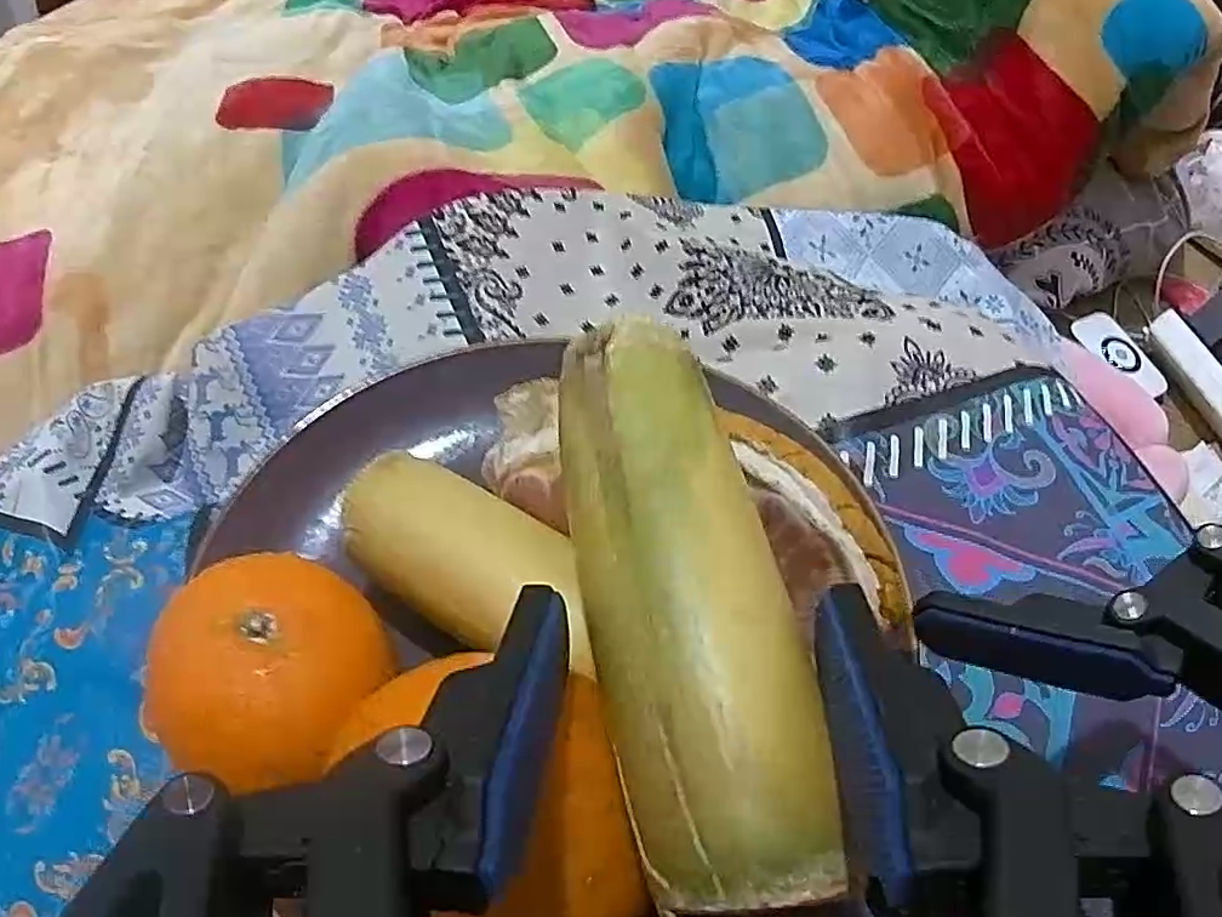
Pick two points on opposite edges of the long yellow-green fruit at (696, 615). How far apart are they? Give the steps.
Actual span ≈ 3.3 cm
Edges: (591, 639), (785, 595)
Span in the image = √((785 − 591)² + (639 − 595)²) = 199 px
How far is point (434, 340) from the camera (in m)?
0.31
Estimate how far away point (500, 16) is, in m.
0.59
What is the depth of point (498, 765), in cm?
7.6
